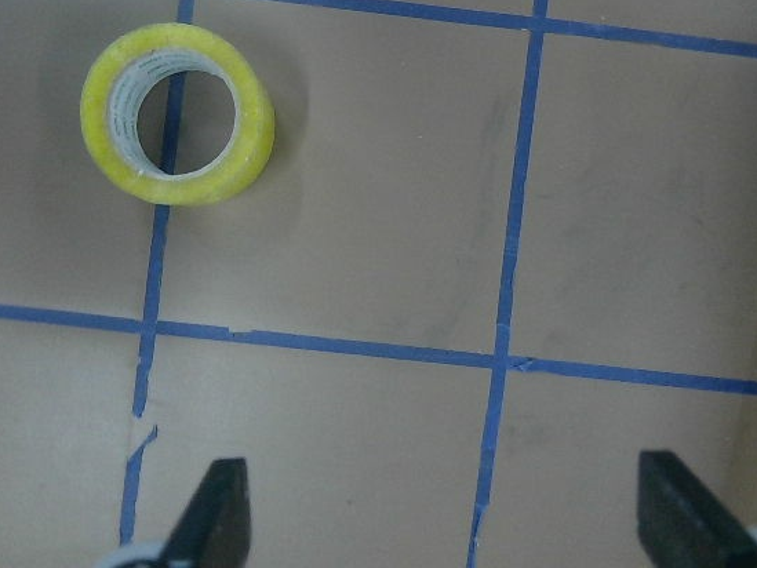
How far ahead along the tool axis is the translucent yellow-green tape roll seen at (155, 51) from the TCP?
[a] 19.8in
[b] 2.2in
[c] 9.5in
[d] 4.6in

[c] 9.5in

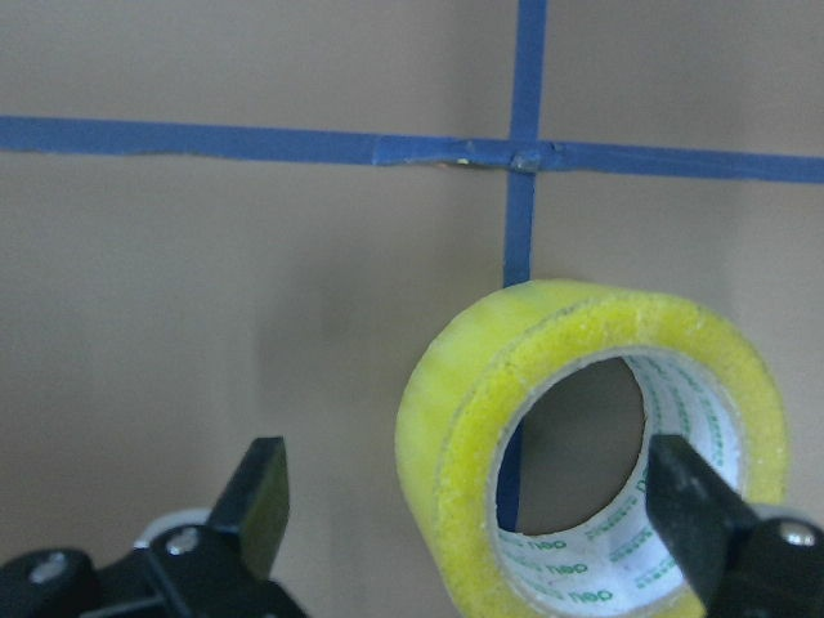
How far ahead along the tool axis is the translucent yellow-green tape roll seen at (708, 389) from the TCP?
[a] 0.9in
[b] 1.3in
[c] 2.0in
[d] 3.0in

[a] 0.9in

